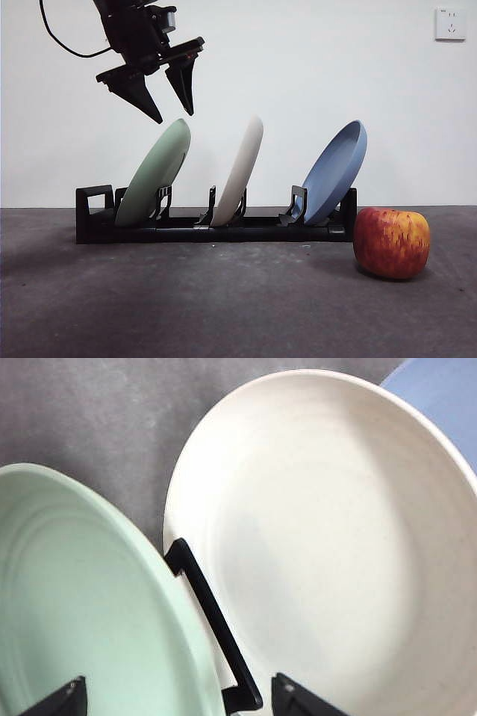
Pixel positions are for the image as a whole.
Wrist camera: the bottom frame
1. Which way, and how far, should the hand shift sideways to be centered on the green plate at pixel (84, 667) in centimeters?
left by 4.8 centimeters
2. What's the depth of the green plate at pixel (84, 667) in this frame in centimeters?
roughly 22.6 centimeters
